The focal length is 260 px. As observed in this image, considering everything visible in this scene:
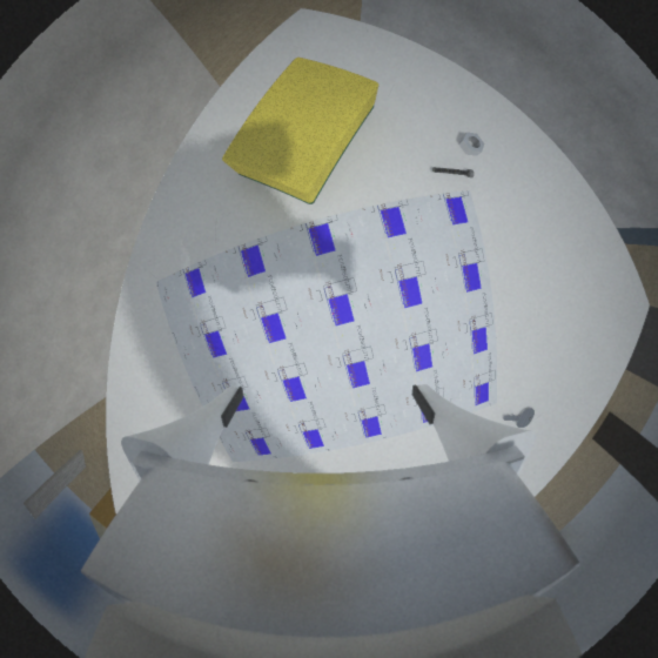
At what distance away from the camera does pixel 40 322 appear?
274 mm

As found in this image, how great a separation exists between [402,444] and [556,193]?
31.4cm

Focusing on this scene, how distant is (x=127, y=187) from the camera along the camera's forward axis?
361mm

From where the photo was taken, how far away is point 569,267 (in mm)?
183

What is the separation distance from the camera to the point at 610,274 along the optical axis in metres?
0.179

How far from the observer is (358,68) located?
5.82 inches

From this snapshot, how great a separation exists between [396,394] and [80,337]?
2.282 feet

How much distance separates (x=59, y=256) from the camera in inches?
10.76

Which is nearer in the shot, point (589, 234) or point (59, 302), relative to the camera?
point (589, 234)

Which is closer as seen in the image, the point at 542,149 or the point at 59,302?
the point at 542,149

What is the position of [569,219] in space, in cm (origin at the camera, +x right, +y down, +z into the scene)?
(25.7, -11.8, 17.0)

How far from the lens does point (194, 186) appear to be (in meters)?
0.182

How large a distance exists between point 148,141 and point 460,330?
63.2 cm

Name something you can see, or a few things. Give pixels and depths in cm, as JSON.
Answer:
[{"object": "key", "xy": [522, 417], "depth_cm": 22.4}, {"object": "sponge", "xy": [302, 128], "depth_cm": 13.7}, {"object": "nut", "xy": [474, 141], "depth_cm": 15.9}, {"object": "bolt", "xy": [456, 172], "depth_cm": 16.7}]

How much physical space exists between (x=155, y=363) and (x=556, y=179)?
469 mm

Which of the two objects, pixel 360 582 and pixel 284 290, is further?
pixel 284 290

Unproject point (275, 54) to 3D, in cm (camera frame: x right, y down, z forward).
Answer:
(-5.2, -26.9, 14.3)

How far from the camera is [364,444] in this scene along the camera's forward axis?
0.779 feet
